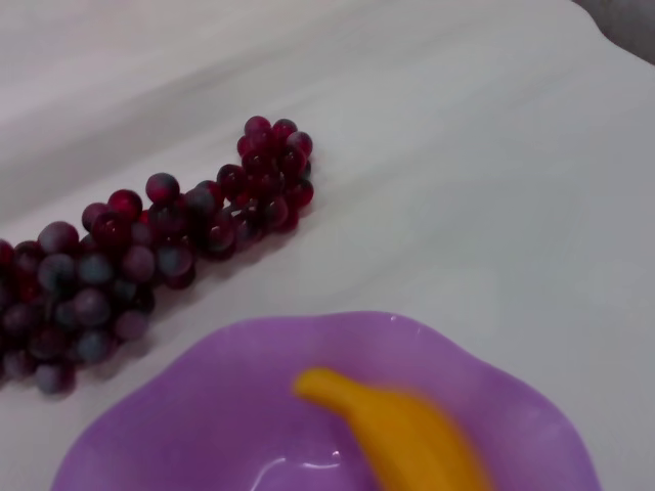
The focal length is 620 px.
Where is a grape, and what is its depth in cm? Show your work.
Location: (137, 266)
Edges: (138, 246), (138, 282)
Size in the image = 282 - 246 = 36 px
True size ≈ 1.8 cm
Depth = focal length · true size / size in the image = 620 · 1.8 / 36 = 31.0 cm
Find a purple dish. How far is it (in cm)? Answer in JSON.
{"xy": [219, 423], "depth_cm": 27.6}
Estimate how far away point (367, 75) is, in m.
0.457
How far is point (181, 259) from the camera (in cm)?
30.8
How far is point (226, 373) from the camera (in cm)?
27.9
